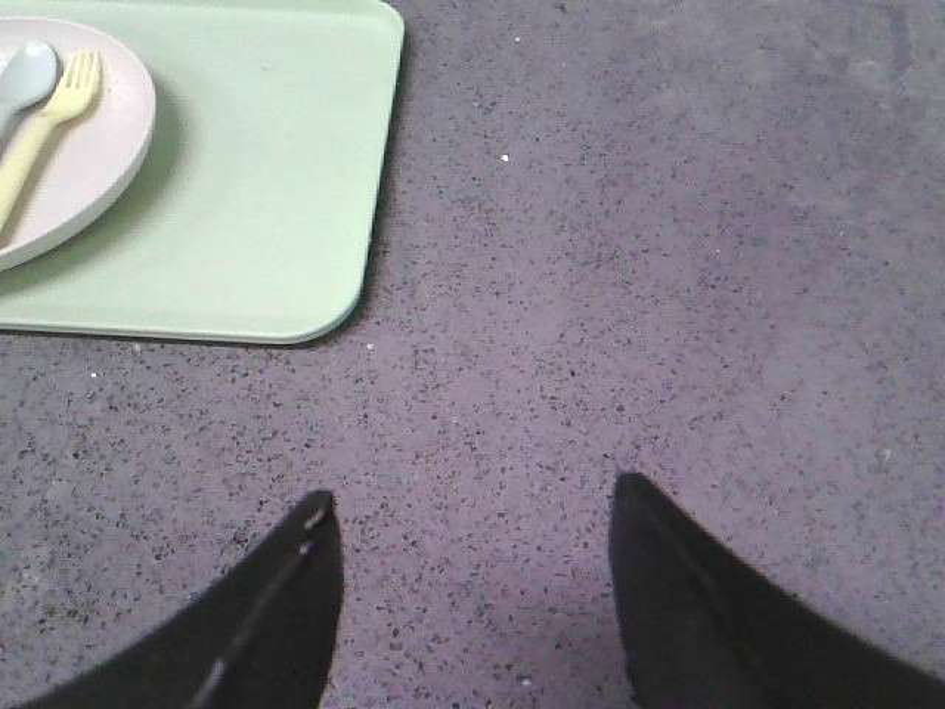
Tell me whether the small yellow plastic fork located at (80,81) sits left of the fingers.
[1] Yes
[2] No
[1] Yes
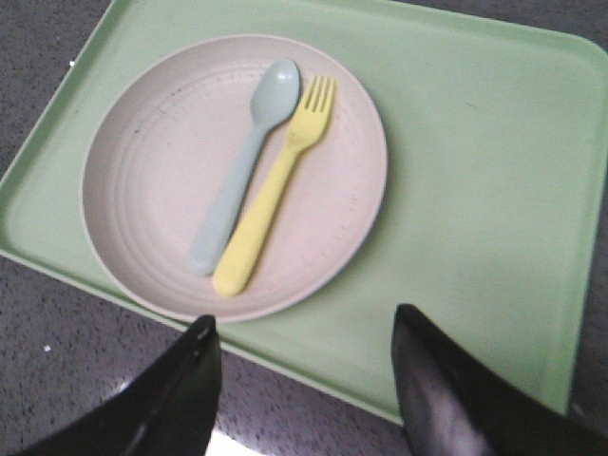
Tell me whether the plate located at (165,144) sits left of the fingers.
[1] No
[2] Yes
[2] Yes
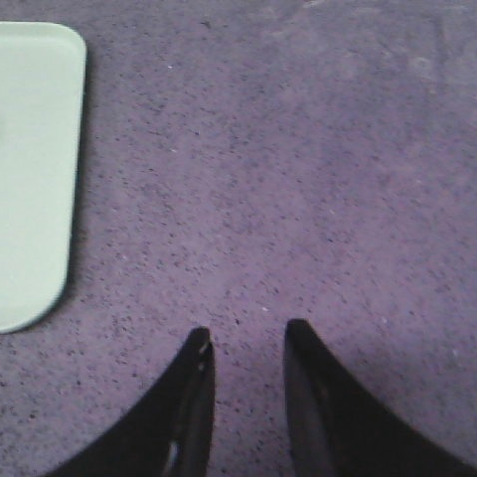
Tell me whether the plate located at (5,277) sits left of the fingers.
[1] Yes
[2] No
[1] Yes
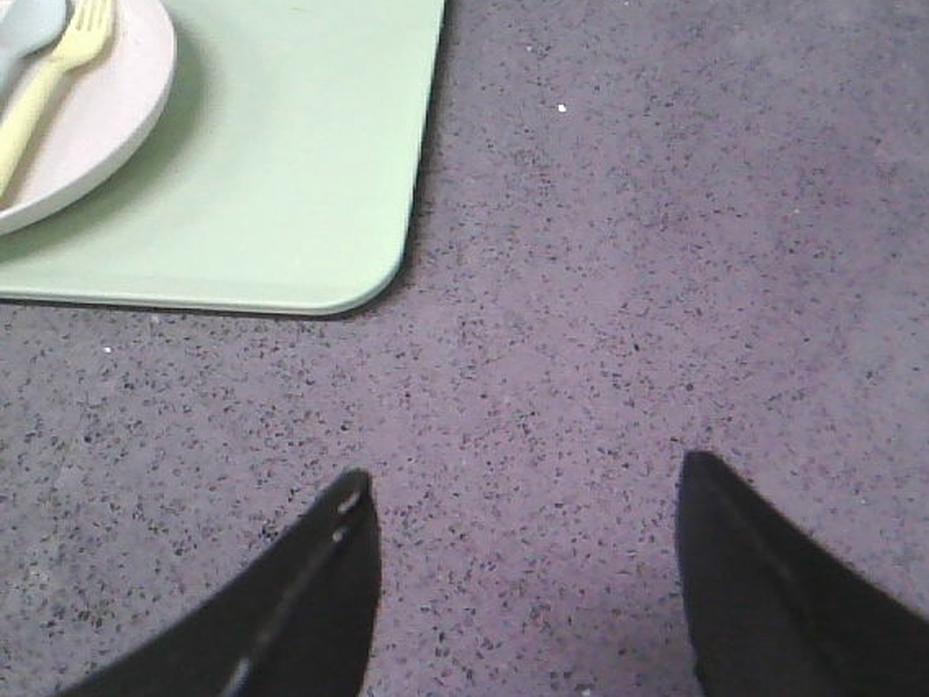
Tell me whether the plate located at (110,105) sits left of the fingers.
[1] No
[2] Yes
[2] Yes
